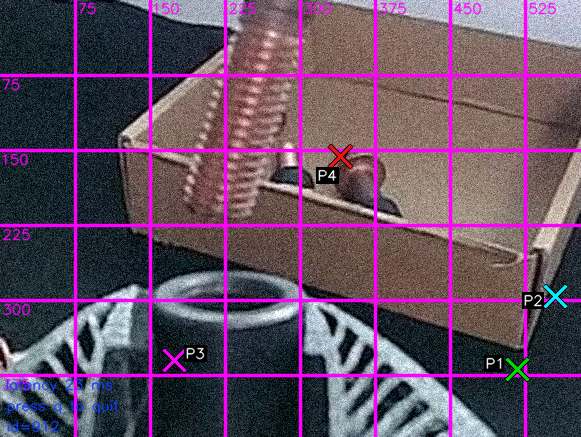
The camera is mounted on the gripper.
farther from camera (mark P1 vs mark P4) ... mark P4
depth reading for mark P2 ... 35.4 centimeters
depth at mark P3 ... 12.3 centimeters
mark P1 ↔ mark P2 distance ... 4.3 centimeters
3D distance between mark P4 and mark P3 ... 31.2 centimeters
